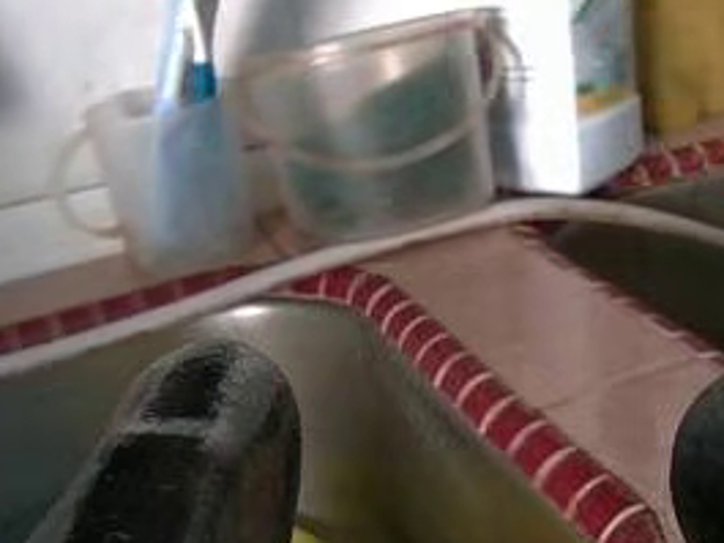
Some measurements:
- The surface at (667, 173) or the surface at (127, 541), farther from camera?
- the surface at (667, 173)
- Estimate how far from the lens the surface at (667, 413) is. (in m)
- ~0.345 metres
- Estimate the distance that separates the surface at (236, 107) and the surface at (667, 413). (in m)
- ~0.261 metres
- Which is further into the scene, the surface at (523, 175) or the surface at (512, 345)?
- the surface at (523, 175)
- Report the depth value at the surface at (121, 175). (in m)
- ~0.518 metres
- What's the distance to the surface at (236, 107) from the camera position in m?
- ~0.517 metres
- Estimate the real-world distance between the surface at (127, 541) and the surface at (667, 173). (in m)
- ~0.545 metres
